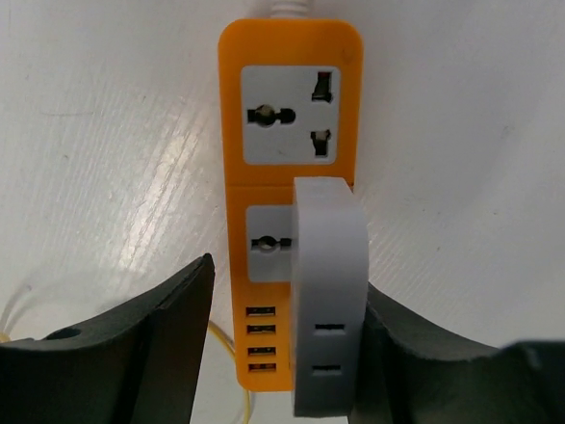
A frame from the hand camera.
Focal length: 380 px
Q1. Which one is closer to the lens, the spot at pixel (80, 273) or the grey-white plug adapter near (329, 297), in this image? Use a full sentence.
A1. Between the spot at pixel (80, 273) and the grey-white plug adapter near (329, 297), the one closer to the camera is the grey-white plug adapter near (329, 297).

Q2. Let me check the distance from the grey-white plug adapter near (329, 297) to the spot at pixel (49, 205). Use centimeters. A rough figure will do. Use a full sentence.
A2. The vector from the grey-white plug adapter near (329, 297) to the spot at pixel (49, 205) has a length of 14 centimeters.

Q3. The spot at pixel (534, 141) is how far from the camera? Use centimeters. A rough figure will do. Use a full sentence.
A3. Relative to the camera, the spot at pixel (534, 141) sits at a depth of 17 centimeters.

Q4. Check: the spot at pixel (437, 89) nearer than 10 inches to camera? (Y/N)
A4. Y

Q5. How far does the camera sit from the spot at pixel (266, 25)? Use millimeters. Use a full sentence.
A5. The camera is separated from the spot at pixel (266, 25) by 122 millimeters.

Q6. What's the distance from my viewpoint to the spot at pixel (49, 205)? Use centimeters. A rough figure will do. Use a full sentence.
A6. Looking through the camera, the spot at pixel (49, 205) is about 17 centimeters away.

